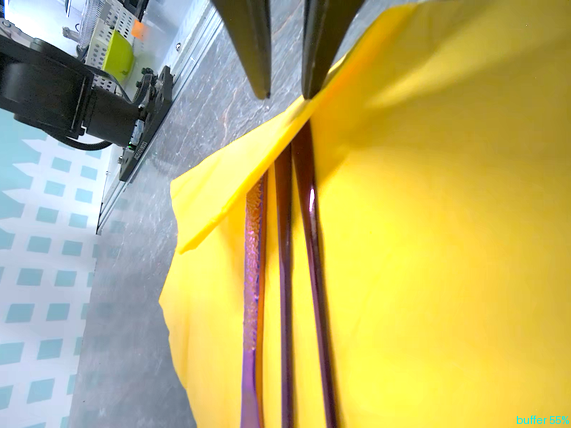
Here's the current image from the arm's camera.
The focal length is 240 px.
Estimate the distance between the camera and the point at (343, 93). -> 4.0 inches
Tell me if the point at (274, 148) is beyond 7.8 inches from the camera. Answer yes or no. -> No
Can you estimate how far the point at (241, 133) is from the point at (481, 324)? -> 5.8 inches
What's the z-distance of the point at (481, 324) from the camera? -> 2.2 inches
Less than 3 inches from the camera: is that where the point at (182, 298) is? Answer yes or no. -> No
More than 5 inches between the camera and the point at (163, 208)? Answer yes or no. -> Yes
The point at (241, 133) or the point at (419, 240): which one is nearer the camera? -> The point at (419, 240)
